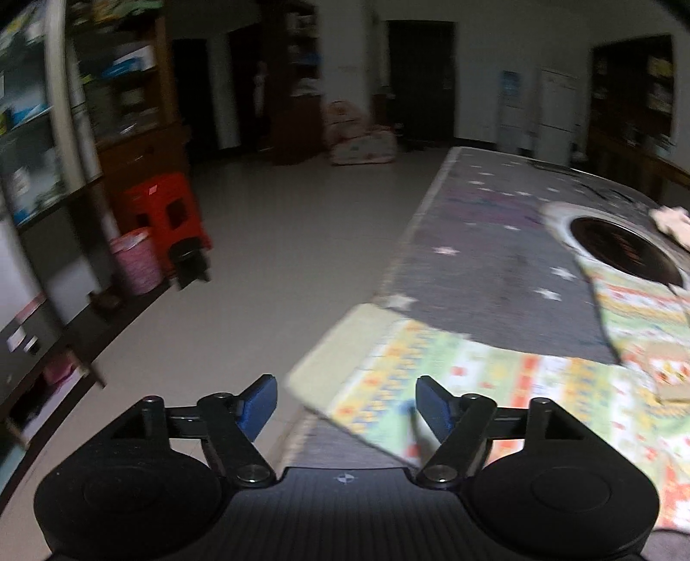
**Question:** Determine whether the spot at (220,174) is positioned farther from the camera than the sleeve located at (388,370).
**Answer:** Yes

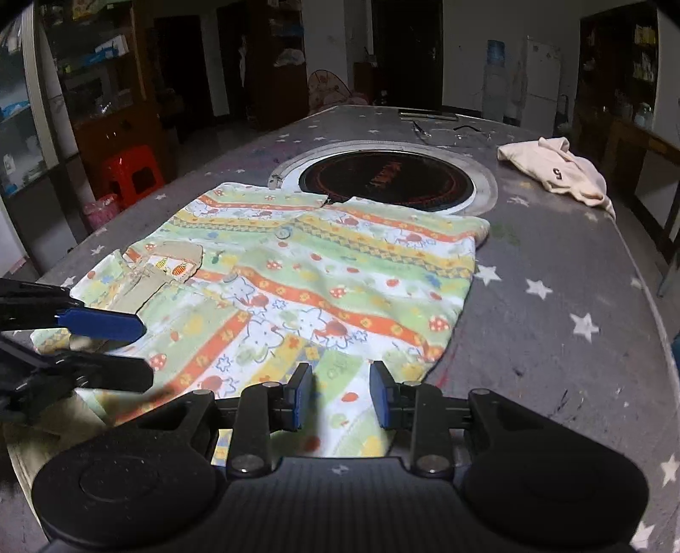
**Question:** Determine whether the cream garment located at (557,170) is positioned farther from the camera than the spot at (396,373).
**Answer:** Yes

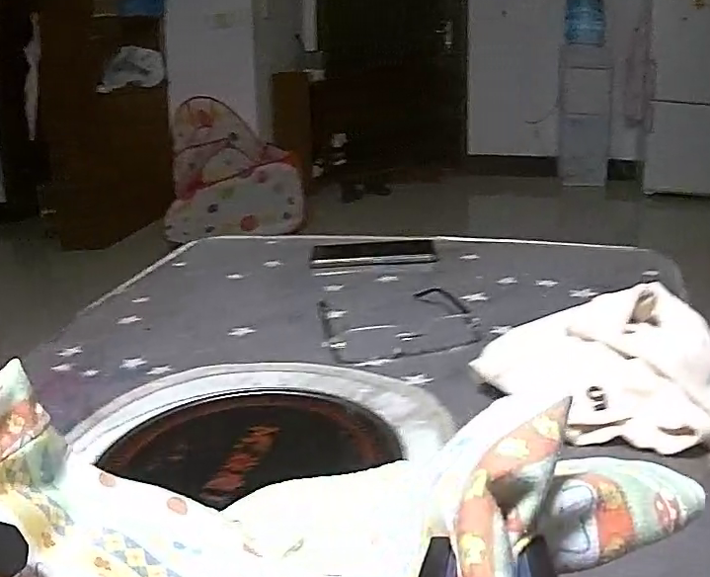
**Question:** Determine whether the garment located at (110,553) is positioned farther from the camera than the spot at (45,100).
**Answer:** No

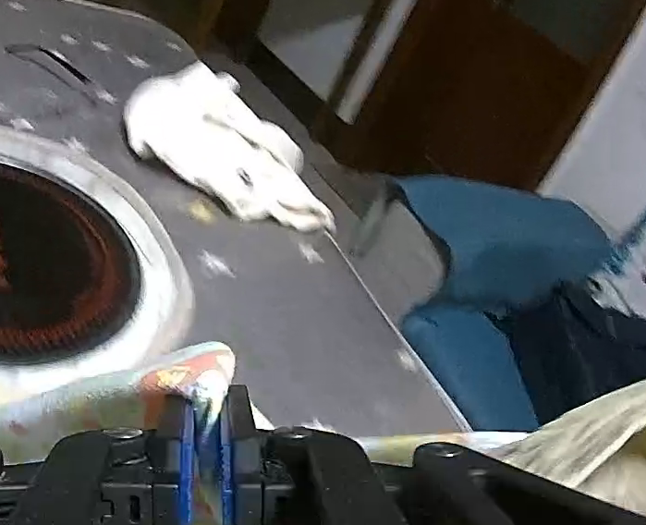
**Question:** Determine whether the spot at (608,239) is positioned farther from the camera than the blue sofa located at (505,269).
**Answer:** Yes

